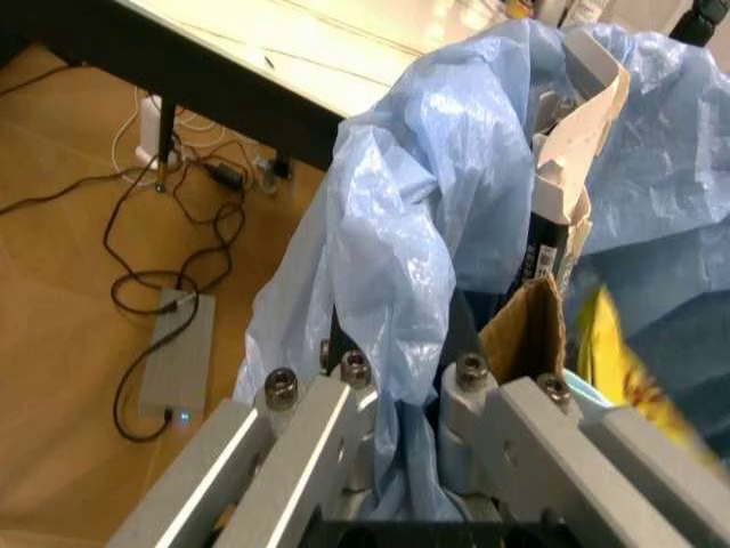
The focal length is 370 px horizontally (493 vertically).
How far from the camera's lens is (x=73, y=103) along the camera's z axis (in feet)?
3.92

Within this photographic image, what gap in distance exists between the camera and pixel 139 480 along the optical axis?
750 millimetres

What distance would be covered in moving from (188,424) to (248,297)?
1.080ft

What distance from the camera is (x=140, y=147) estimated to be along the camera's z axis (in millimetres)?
1198

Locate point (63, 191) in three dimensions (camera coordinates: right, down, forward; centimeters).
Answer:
(-83.3, -17.3, 101.9)

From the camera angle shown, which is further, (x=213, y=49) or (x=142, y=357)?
(x=142, y=357)

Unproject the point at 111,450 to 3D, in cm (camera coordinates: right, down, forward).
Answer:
(-51.9, 27.2, 75.6)

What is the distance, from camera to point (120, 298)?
92.9cm

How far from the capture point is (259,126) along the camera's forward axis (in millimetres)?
262

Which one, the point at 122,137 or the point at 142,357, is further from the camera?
the point at 122,137

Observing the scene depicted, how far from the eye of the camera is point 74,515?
680mm

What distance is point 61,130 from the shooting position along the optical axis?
3.677ft

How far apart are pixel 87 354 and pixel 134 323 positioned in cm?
10.8

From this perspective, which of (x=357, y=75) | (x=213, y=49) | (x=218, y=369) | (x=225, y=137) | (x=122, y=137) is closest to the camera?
(x=213, y=49)

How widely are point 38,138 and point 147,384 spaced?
2.366 ft

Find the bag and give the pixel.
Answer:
(388, 228)

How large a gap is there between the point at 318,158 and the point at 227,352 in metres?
0.80

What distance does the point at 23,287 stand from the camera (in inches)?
33.41
